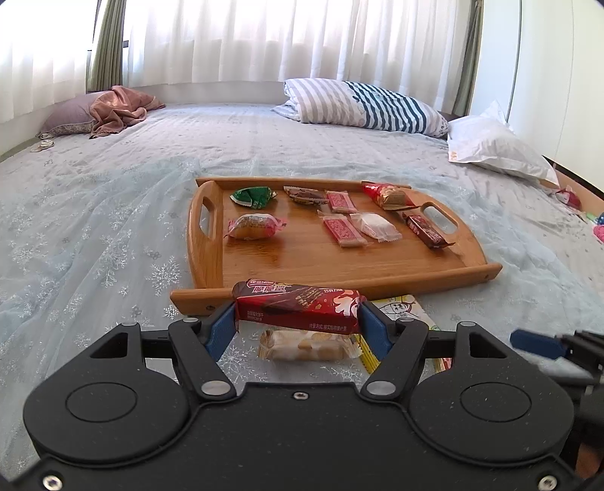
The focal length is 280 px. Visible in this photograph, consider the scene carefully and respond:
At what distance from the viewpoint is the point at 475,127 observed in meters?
1.071

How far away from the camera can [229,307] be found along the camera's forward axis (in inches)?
5.08

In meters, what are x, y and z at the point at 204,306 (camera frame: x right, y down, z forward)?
(-0.078, 0.055, 0.213)

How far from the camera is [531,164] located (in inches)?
31.95

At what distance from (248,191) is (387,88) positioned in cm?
159.6

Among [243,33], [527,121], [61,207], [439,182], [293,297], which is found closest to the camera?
[293,297]

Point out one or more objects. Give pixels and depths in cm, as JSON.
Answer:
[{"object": "red wafer bar", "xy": [298, 308], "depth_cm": 13.8}]

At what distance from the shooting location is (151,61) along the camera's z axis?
123.1 centimetres

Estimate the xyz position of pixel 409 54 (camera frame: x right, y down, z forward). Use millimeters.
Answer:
(690, -1166, 1424)

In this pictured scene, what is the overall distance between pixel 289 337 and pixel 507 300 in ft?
0.888

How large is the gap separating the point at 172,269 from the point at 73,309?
0.111 metres

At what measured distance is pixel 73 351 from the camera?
0.501 feet

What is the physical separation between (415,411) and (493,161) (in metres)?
1.122

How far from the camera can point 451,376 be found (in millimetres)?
59

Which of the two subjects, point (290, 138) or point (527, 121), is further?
point (527, 121)

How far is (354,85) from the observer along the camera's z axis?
51.60 inches

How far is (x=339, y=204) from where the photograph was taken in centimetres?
40.4
